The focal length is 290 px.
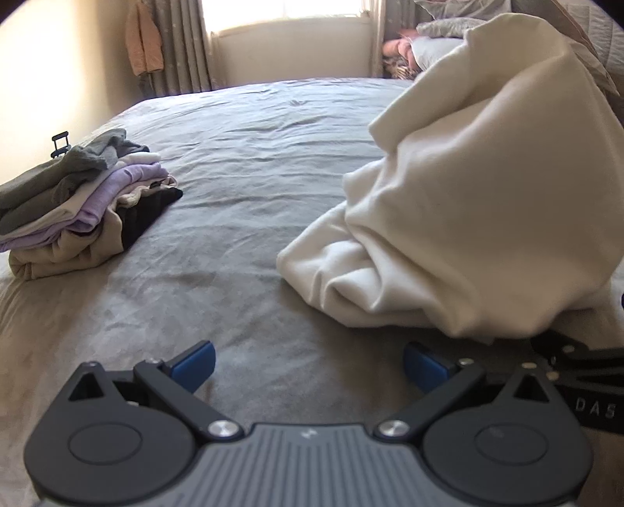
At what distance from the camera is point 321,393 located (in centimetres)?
14.0

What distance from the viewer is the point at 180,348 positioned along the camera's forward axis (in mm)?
163

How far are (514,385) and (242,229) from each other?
0.767ft

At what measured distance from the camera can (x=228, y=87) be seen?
79.95 inches

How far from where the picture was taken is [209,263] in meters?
0.22

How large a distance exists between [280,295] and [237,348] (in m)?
0.05

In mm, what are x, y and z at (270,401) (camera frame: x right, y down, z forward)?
(-19, 64, 137)

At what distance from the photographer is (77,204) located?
0.18m

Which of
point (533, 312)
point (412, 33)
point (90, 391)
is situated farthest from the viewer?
point (412, 33)

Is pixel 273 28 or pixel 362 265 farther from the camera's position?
pixel 273 28

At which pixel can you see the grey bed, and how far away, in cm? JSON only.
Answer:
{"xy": [242, 129], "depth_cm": 52.5}

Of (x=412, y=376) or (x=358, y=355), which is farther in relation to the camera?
(x=358, y=355)

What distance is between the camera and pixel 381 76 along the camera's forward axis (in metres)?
1.77

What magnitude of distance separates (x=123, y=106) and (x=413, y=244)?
2673 millimetres

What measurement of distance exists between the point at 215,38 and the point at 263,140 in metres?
2.23

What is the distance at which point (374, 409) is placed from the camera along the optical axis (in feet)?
0.43

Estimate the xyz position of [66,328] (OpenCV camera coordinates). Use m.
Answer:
(-0.193, 0.044, 0.172)

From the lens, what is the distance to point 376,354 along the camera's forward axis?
15.5cm
